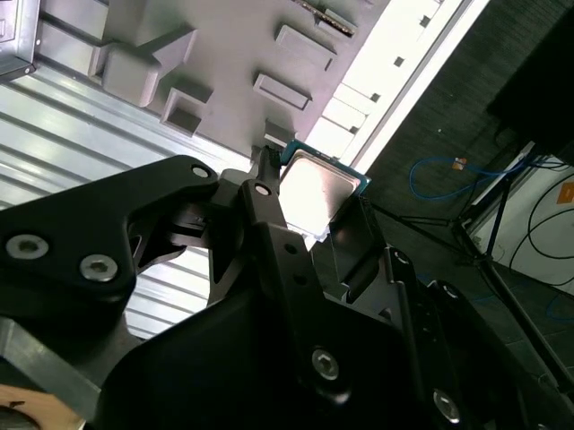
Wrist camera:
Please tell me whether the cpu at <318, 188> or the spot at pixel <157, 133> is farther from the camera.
It's the spot at pixel <157, 133>.
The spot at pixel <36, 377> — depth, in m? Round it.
Roughly 0.06 m.
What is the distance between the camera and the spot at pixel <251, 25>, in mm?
Roughly 321 mm.
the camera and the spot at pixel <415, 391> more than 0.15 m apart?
no
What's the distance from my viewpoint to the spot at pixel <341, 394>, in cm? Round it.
Approximately 6 cm.
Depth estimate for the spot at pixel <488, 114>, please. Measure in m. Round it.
1.23 m or so.
